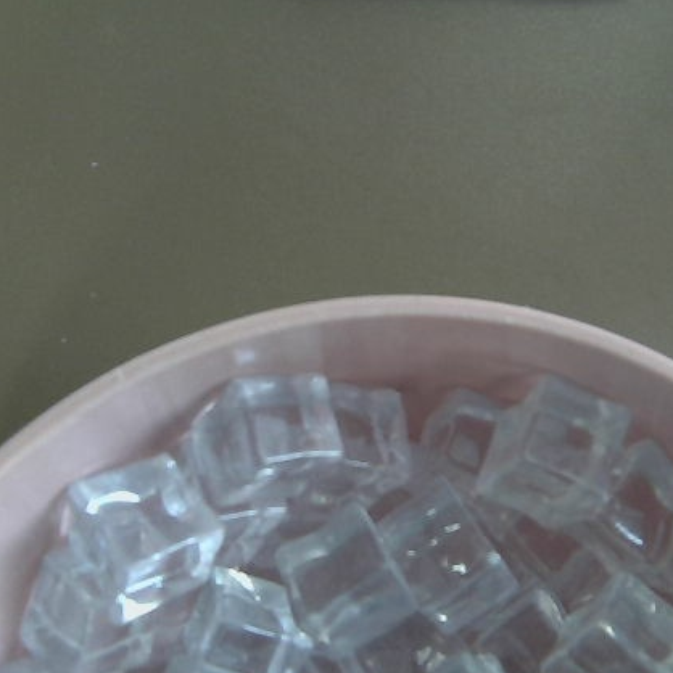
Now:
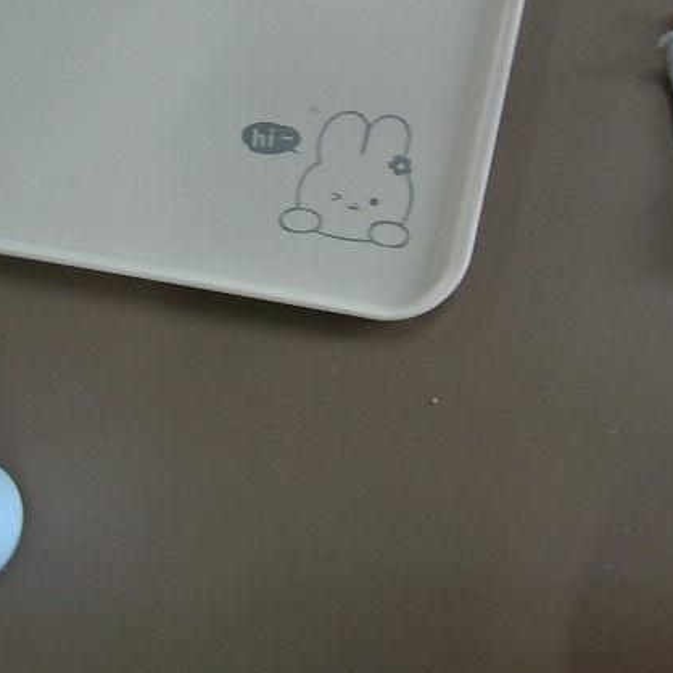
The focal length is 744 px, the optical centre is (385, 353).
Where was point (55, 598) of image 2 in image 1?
out of view
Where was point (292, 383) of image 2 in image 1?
out of view
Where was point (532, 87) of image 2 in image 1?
out of view
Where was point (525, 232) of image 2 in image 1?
out of view
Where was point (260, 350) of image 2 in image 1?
out of view
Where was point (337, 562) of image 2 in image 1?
out of view
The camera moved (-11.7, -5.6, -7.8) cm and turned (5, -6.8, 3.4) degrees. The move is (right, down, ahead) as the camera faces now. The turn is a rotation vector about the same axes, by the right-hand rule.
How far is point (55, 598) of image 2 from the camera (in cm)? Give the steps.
In image 1: out of view, so can't triangulate
Estimated depth: about 29.4 cm
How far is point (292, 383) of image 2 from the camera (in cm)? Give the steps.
In image 1: out of view, so can't triangulate
Estimated depth: about 30.5 cm
